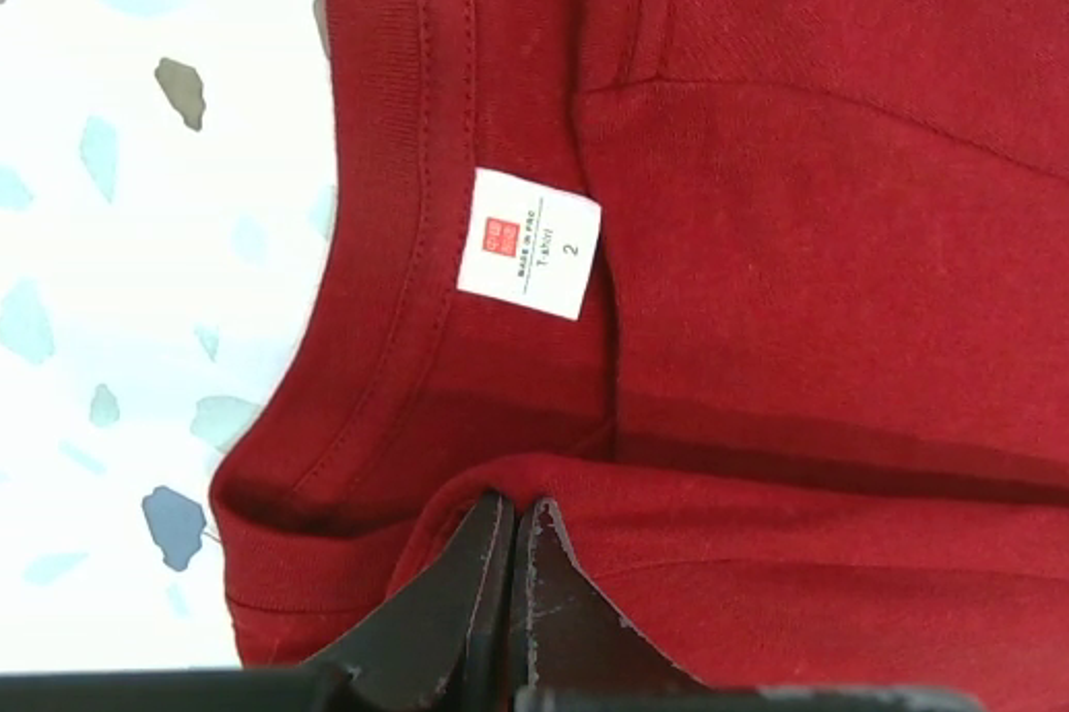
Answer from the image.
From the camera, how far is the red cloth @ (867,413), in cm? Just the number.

19.6

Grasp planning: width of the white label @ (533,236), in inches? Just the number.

1.0

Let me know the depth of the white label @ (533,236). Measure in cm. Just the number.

16.0

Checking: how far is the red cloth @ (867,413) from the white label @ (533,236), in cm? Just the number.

9.5

